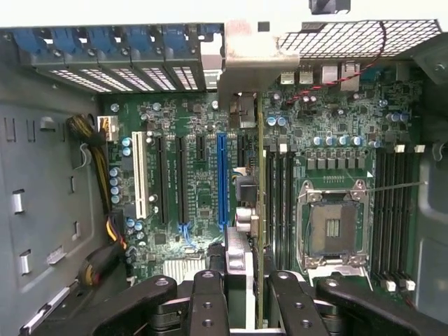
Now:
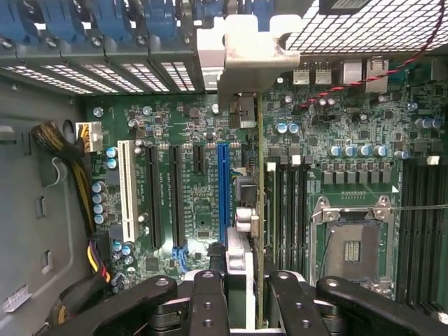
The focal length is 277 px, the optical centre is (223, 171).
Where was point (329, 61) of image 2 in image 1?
[310, 64]
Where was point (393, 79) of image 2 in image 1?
[366, 79]
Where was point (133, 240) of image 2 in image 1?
[144, 217]
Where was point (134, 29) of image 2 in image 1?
[153, 43]
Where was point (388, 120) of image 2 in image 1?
[363, 115]
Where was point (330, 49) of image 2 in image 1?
[310, 55]
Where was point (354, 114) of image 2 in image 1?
[334, 109]
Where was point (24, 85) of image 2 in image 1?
[60, 85]
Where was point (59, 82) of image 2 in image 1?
[88, 82]
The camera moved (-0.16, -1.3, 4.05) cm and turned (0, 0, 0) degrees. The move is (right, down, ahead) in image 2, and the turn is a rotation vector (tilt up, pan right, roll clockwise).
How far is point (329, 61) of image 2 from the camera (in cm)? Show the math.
Same point in image 1: (310, 64)
Lens distortion: small
With the camera's turn undone = (310, 64) rotated by (0, 0, 0) degrees = (310, 64)
Parallax in x = 310 - 329 = -19 px
Pixels from centre = 310 - 223 = 87 px
Depth = (focal length * move right - pixels from centre * move ahead) / parallax = (277 * (-0.16) - 87 * 4.05) / (-19) = (-44.32 - 352.35) / (-19) = -396.67 / (-19) = 20.9 cm
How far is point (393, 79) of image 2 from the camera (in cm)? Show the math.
Same point in image 1: (366, 79)
Lens distortion: small
With the camera's turn undone = (366, 79) rotated by (0, 0, 0) degrees = (366, 79)
Parallax in x = 366 - 393 = -27 px
Pixels from centre = 366 - 223 = 143 px
Depth = (focal length * move right - pixels from centre * move ahead) / parallax = (277 * (-0.16) - 143 * 4.05) / (-27) = (-44.32 - 579.15) / (-27) = -623.47 / (-27) = 23.1 cm
